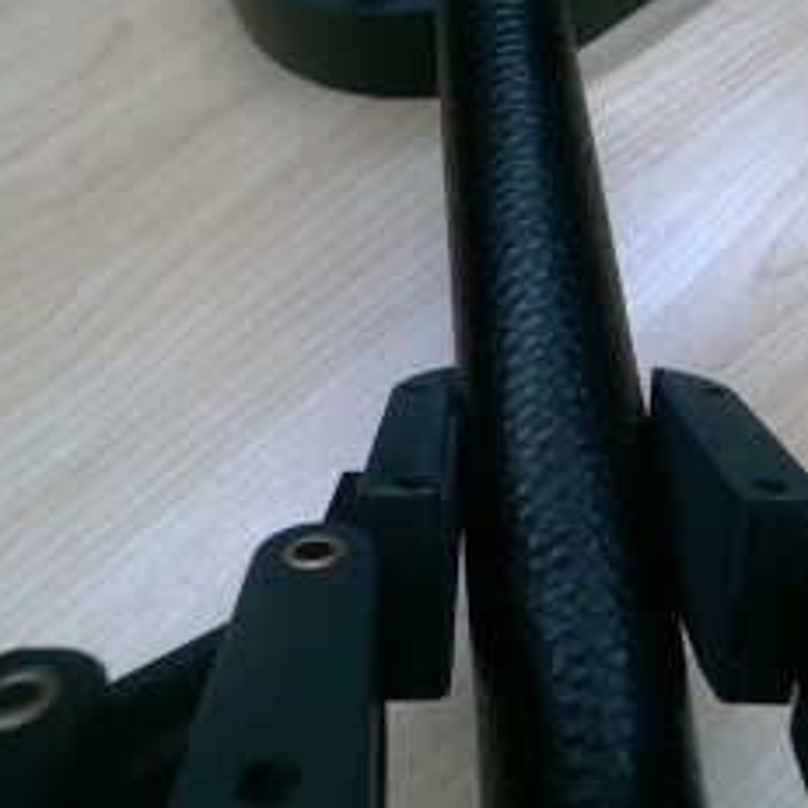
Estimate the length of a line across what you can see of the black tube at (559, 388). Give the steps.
Physical span ≈ 2.3 cm
Edge pixels: (463, 395), (637, 384)
Apparent span = sqrt((637 - 463)^2 + (395 - 384)^2) = 174 px
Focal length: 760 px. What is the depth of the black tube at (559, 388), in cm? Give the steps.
Depth = focal length * physical span / apparent span = 760 * 2.3 / 174 = 10.0 cm
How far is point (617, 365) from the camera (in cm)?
10.1
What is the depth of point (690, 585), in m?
0.084
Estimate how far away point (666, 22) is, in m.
0.237
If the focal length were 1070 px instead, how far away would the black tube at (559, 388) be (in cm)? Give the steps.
Depth = focal length * physical span / apparent span = 1070 * 2.3 / 174 = 14.1 cm
